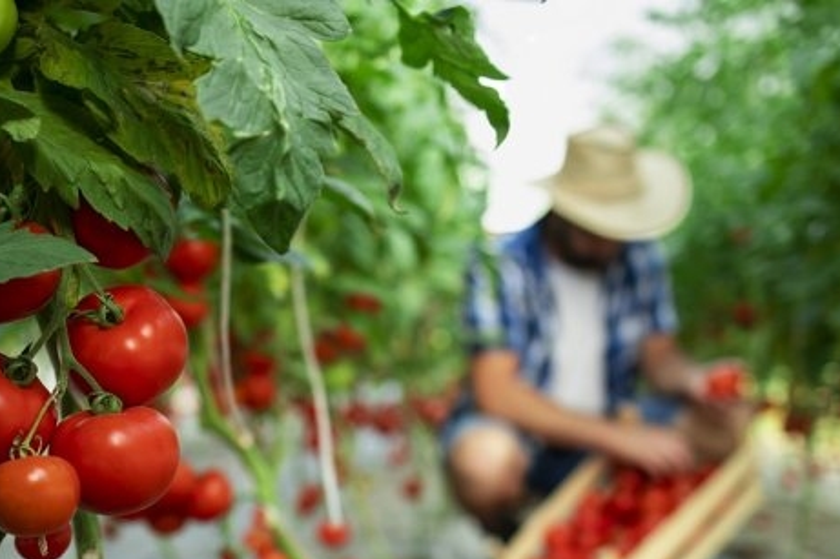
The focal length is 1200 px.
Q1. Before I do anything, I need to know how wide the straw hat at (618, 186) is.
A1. 0.28m

